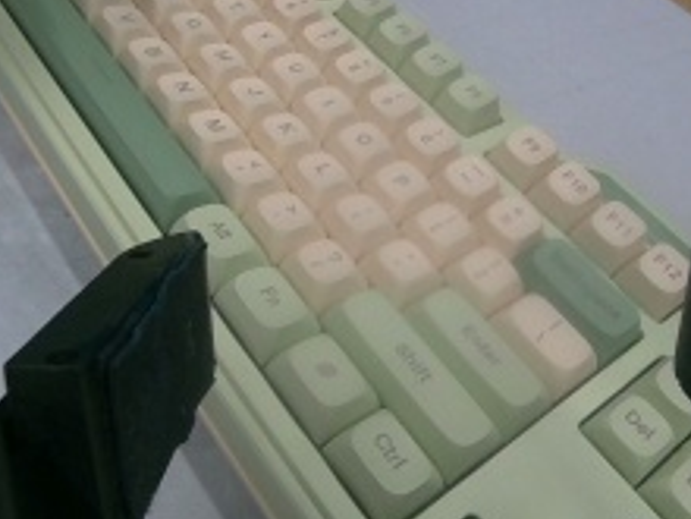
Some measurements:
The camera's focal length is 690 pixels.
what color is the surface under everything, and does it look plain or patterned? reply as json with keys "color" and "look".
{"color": "grey", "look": "plain"}
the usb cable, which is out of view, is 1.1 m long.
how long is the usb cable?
the usb cable is 1.1 m long.
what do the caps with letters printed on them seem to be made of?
they look like they're made of plastic.
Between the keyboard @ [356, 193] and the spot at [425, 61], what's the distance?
Around 6.6cm
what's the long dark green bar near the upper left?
the space bar
